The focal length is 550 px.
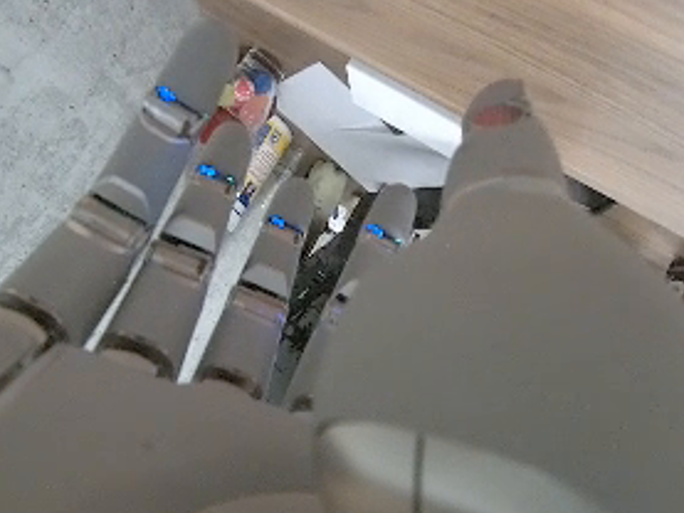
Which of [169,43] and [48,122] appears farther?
[169,43]

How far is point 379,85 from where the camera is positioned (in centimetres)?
55.8

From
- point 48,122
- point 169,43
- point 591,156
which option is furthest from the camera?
point 169,43

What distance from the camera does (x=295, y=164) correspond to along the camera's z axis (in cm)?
113.9

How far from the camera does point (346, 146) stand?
2.991 ft

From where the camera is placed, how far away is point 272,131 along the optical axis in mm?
1011

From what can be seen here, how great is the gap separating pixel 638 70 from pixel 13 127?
644 mm

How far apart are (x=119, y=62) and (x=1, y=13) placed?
18.0cm

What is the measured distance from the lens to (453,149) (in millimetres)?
581

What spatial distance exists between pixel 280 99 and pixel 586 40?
0.65 meters

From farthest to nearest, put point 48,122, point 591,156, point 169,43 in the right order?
point 169,43
point 48,122
point 591,156

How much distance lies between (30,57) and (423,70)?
44.9 cm

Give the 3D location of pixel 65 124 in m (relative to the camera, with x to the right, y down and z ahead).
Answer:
(-0.362, -0.159, 0.701)

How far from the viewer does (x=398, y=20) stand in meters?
0.43

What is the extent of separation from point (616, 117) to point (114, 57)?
0.61m

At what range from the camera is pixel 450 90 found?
1.542ft

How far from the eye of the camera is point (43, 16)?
1.958ft

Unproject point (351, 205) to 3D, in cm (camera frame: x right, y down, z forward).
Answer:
(1.8, -9.6, 111.3)

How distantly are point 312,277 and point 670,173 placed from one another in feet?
1.58

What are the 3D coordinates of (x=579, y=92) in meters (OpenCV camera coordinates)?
(0.161, -0.104, 0.379)

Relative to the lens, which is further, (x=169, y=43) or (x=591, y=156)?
(x=169, y=43)

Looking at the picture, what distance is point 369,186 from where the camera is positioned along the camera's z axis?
3.348 feet
